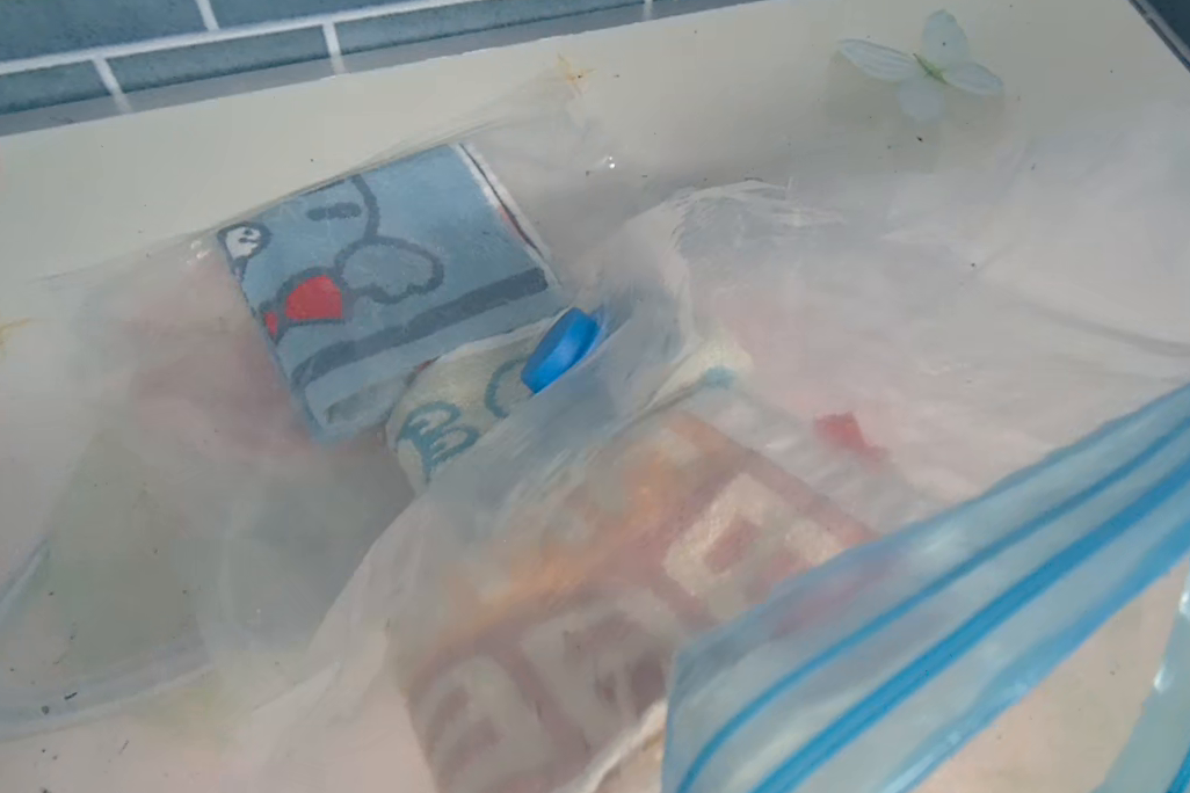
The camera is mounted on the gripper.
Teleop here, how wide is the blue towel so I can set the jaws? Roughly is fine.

0.13m

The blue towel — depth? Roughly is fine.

0.39m

